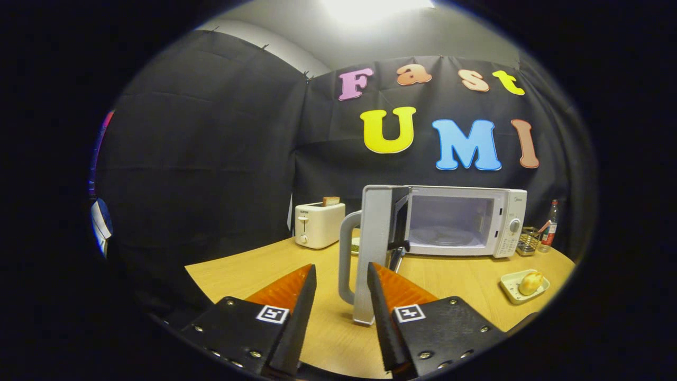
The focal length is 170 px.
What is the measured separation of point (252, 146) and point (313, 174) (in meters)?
0.410

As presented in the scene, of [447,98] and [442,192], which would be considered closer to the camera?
[442,192]

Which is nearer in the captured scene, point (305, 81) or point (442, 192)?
point (442, 192)

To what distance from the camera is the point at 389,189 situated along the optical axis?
0.165 metres

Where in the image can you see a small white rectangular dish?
[510,286]

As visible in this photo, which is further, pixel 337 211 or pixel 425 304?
pixel 337 211

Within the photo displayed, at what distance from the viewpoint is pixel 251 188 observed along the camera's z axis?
2.704ft

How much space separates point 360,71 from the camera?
36.29 inches

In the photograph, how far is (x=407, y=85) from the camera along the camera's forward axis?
0.780 metres

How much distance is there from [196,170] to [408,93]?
47.11 inches

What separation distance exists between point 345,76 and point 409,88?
50.1 cm

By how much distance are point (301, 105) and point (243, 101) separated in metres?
0.463

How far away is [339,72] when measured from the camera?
3.259 feet

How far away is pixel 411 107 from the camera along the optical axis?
0.775m

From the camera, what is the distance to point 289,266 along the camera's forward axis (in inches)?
16.62

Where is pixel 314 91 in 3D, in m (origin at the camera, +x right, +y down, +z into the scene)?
(-0.211, -0.908, 1.062)

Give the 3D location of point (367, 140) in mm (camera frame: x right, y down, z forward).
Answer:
(131, -353, 885)

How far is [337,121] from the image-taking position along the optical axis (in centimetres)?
97.0
